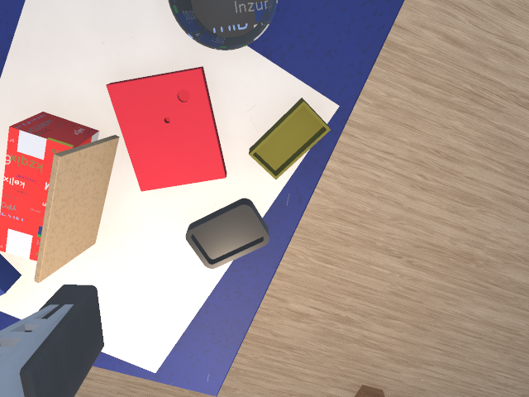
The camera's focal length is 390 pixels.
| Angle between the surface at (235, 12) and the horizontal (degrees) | 0 deg |
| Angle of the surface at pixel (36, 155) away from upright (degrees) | 90 deg |
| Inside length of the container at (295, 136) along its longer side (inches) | 2.8 in |
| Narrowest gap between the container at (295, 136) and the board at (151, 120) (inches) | 1.2 in |
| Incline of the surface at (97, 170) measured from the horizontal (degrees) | 75 deg |
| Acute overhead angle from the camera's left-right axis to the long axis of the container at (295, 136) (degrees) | 45 deg |
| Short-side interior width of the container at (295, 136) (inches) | 1.4 in |
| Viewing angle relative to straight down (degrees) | 25 deg |
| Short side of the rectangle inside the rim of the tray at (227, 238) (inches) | 1.8 in |
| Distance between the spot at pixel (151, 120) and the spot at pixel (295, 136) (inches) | 5.8 in |
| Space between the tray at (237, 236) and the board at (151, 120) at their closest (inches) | 1.3 in |
